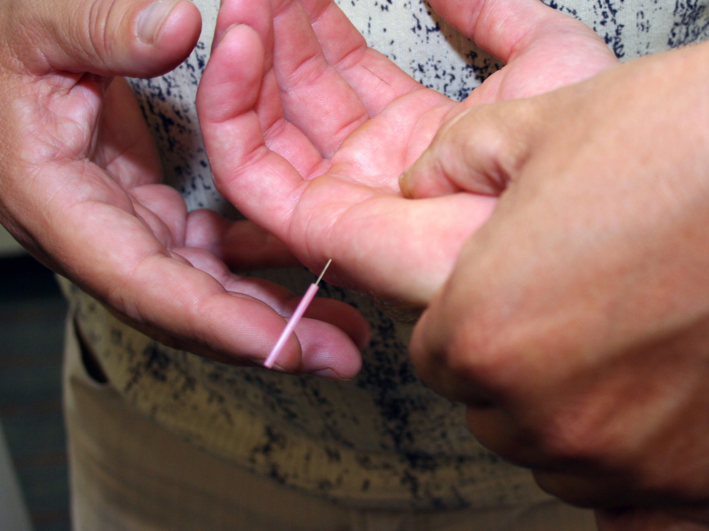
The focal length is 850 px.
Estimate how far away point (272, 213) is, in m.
0.284
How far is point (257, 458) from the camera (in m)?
0.366
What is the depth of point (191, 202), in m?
0.339
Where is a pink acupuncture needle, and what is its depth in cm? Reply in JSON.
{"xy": [295, 318], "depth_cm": 27.5}
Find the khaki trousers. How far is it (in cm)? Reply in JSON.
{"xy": [266, 515], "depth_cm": 38.8}
